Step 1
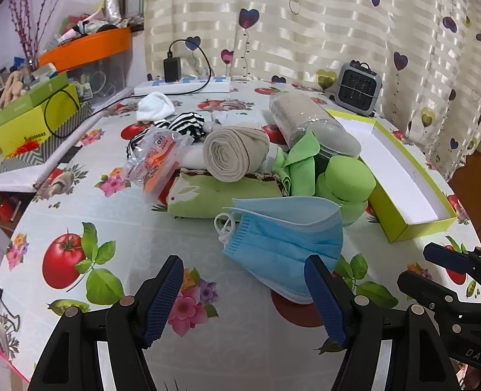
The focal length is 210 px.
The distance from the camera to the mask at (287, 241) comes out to 145 mm.
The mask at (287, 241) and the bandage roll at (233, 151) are 84 mm apart.
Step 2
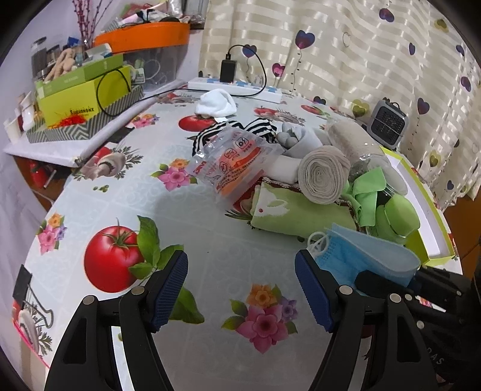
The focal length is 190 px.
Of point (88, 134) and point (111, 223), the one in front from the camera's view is point (111, 223).
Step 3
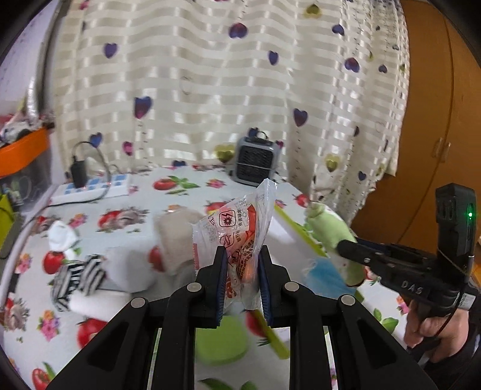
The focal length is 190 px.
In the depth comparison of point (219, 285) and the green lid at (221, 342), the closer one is point (219, 285).
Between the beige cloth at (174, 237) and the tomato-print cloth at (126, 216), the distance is 182 mm.
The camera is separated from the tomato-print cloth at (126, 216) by 340 mm.
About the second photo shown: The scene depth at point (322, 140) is 321 mm.
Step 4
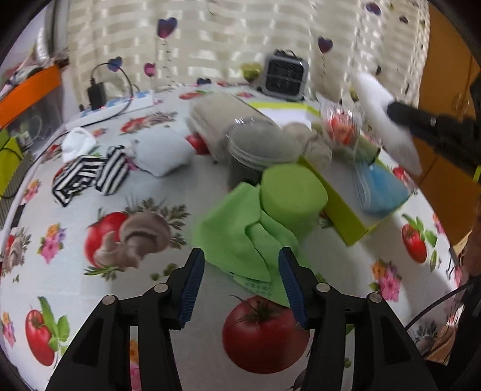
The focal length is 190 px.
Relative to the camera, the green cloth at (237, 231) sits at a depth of 136 mm.
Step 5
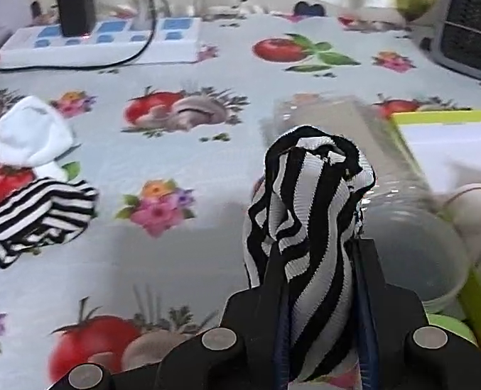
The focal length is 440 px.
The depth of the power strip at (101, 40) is 467 mm.
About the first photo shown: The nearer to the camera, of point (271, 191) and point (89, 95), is point (271, 191).
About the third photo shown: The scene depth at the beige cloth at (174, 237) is 241 mm.
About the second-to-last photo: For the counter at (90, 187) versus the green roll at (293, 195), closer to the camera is the green roll.
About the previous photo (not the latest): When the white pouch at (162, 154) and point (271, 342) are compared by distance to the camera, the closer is point (271, 342).
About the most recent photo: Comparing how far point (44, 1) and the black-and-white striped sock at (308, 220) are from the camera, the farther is point (44, 1).
